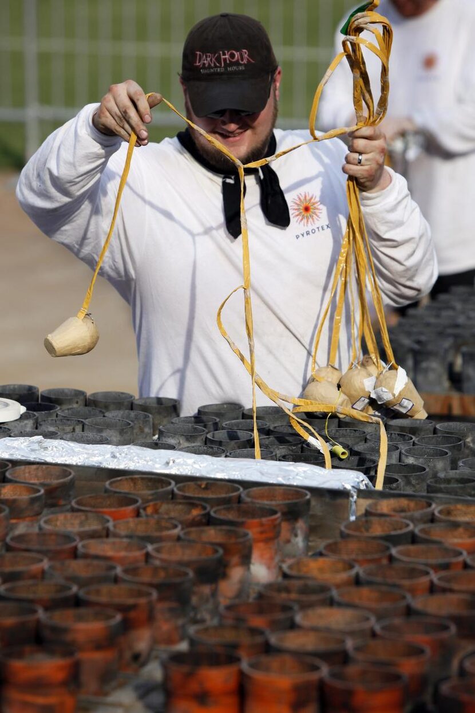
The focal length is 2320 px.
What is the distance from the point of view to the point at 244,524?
3977 millimetres

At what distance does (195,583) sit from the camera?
142 inches

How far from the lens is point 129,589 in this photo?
346 cm

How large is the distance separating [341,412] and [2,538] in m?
1.72

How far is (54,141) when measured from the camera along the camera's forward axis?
20.9ft

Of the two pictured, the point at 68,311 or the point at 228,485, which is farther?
the point at 68,311

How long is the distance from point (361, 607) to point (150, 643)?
0.31m

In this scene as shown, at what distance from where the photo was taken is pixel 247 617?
10.9 ft

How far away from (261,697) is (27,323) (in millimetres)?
16523

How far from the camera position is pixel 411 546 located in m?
3.85

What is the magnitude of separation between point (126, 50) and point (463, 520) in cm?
2749

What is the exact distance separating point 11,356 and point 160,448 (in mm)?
12492

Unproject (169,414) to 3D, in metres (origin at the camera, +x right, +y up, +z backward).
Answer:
(-0.18, -0.16, -6.22)

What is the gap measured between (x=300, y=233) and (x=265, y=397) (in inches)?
21.9

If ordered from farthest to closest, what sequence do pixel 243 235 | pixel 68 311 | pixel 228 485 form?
pixel 68 311 → pixel 243 235 → pixel 228 485

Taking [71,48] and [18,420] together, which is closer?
[18,420]

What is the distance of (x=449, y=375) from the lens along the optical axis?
8727mm

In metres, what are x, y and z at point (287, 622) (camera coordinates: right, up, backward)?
(0.07, -0.38, -3.31)

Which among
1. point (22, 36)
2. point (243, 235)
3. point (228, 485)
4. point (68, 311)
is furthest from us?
point (22, 36)

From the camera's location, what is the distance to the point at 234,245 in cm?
720

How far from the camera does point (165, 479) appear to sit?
4.56 m

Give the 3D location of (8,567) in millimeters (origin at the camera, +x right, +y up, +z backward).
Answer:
(-361, -333, -3658)

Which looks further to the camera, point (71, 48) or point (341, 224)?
point (71, 48)
